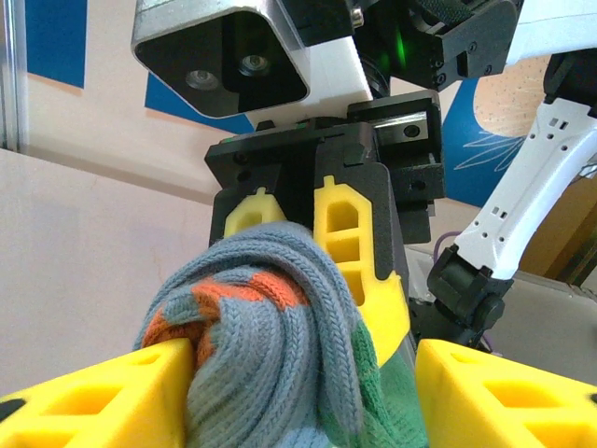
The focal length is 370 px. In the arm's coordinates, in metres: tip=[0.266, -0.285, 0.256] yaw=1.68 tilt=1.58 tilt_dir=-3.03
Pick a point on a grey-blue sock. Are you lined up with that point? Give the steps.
Grey-blue sock: pixel (280, 364)
Spot straight below the gripper: (305, 360)
Offset right in the image ≈ -0.007 m
Offset up in the image ≈ -0.012 m
Image right, in the arm's axes = (cos(yaw), sin(yaw)) = (cos(1.68), sin(1.68)) = (-0.109, 0.994)
Image up, in the arm's axes = (-sin(yaw), cos(yaw)) = (-0.994, -0.109)
Move = offset right × image right + offset up × image up = -0.007 × (-0.109, 0.994) + (-0.012) × (-0.994, -0.109) = (0.013, -0.006) m
Goal = tip + move = (0.266, -0.285) + (0.013, -0.006) = (0.279, -0.291) m
Length of the move = √(0.013² + (-0.006)²) = 0.014 m
Lined up (within 0.02 m)? 0.014 < 0.02, so yes
